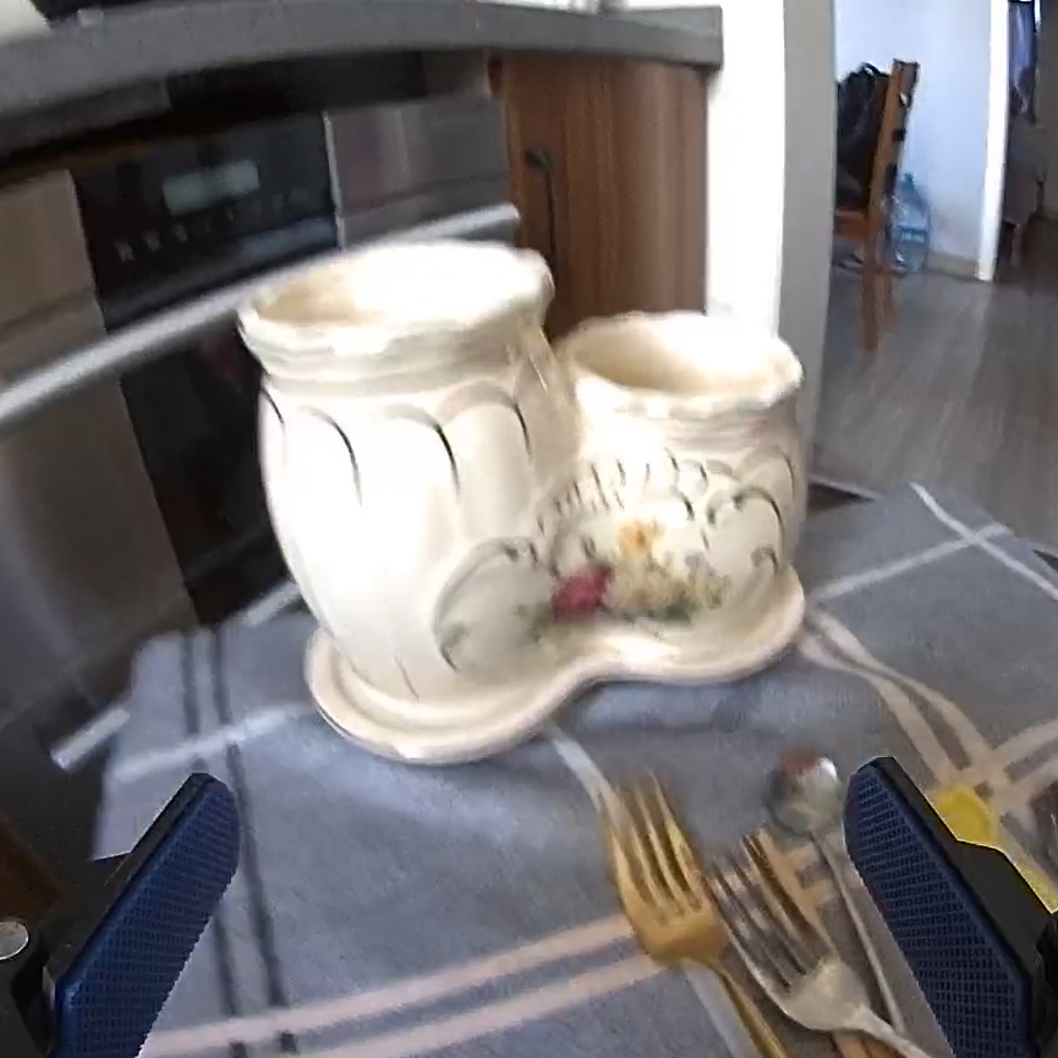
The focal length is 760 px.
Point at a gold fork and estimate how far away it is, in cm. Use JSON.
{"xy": [656, 870], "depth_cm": 21.1}
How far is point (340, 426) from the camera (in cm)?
17.6
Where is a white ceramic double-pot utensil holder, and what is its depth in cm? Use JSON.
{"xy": [506, 522], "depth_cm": 19.4}
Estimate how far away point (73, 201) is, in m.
0.324
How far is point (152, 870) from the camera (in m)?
0.079
